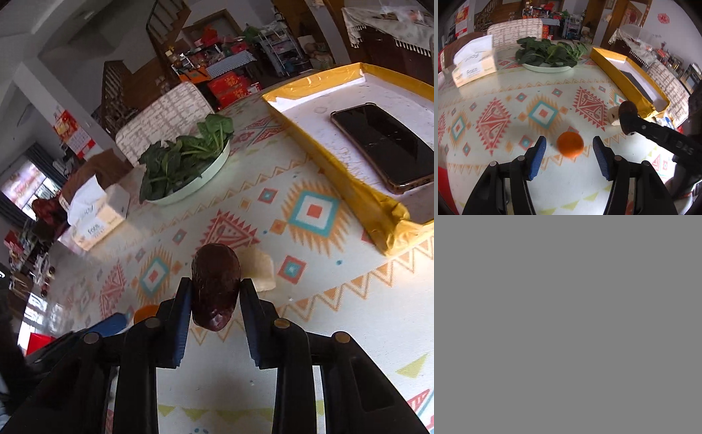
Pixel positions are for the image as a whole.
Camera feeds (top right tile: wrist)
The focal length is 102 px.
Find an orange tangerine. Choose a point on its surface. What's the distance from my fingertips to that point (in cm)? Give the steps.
Where the fingertips would meet: pixel (569, 138), depth ≈ 13.1 cm
Orange tangerine: pixel (570, 144), depth ≈ 11.4 cm
Forward = object depth - fingertip depth = 11.4 - 13.1 = -1.7 cm
Right of the fingertips ≈ 0.1 cm
Down from the fingertips ≈ 0.4 cm
Straight-line distance = √(forward² + right² + down²) = √((-1.7)² + 0.1² + 0.4²) = 1.7 cm
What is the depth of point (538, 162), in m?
0.09
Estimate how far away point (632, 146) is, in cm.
15.8
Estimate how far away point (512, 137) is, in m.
0.13
